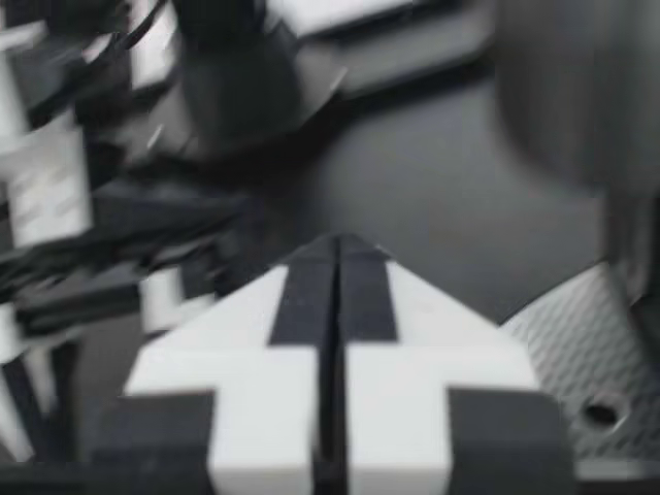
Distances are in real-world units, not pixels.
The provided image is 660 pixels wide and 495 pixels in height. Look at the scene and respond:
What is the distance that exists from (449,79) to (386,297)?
2.039 feet

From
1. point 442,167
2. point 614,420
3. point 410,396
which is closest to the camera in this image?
point 410,396

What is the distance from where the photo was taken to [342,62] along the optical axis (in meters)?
0.740

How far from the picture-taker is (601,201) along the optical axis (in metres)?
0.477

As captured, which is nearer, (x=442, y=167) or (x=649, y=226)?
(x=649, y=226)

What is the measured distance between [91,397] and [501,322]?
276 mm

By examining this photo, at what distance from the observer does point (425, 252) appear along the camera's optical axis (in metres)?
0.480

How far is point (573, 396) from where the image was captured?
1.110ft

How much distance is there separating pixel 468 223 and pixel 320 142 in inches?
7.84

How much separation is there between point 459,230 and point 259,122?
24.2cm

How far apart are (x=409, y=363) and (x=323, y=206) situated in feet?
1.596

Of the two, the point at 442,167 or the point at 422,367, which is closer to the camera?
the point at 422,367

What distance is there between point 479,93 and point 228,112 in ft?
0.790

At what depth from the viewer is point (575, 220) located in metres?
0.470

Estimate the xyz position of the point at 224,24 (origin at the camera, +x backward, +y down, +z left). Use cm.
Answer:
(-54.5, -19.3, 8.5)

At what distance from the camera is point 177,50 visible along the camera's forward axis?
583 mm

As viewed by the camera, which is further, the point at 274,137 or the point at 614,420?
the point at 274,137

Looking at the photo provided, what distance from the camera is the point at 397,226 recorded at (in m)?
0.510

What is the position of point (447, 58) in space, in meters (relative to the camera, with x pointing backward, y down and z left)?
(-0.687, -0.208, -0.126)

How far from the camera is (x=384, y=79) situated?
2.238 ft

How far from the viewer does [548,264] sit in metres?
0.443

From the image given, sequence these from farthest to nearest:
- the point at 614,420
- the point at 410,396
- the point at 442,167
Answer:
1. the point at 442,167
2. the point at 614,420
3. the point at 410,396

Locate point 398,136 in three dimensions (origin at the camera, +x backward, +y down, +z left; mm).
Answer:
(-609, -112, -66)
